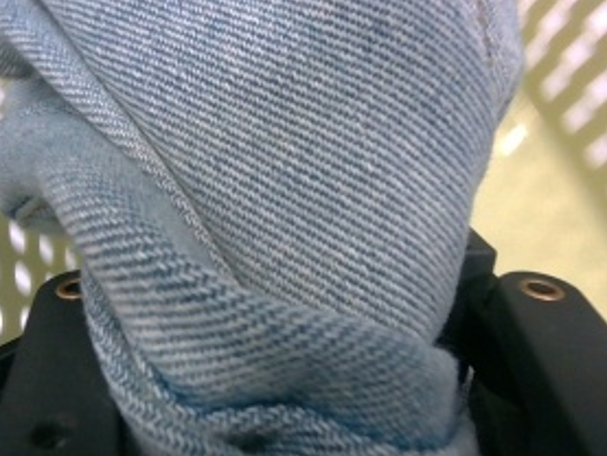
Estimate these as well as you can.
The depth of the spot at pixel (228, 23) is 5.7 cm.
Measured from the camera, the farther of the spot at pixel (518, 218) and the spot at pixel (277, 235) is the spot at pixel (518, 218).
How much farther the spot at pixel (505, 310) is than the spot at pixel (305, 233) from the camera: 2.0 cm.
